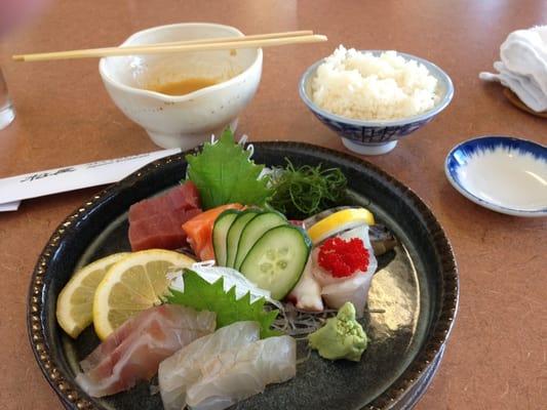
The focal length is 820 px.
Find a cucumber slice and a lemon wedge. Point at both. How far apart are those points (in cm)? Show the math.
Cucumber slice: pixel (277, 259), depth ≈ 47.9 cm
Lemon wedge: pixel (133, 287), depth ≈ 47.6 cm
Gap across the image ≈ 8.5 cm
Depth gap = 47.9 − 47.6 = 0.3 cm
Total distance = √(gap across the image² + depth gap²) = √(8.5² + 0.3²) = 8.5 cm
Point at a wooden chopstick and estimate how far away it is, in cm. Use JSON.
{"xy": [182, 46], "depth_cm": 57.9}
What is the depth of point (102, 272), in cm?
48.6
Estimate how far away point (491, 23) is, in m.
0.76
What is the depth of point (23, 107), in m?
0.66
